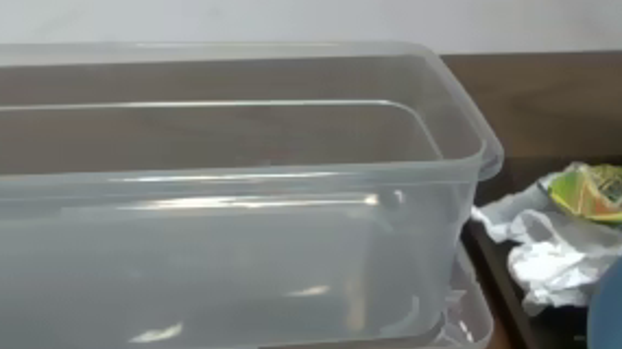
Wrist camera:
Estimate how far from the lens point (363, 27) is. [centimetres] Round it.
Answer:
Estimated at 60 centimetres.
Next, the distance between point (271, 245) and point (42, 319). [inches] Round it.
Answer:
It's about 4 inches.
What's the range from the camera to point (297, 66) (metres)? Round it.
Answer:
0.37 metres from the camera.
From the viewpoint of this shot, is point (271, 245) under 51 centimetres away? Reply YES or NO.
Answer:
YES
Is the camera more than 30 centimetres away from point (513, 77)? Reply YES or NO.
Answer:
YES
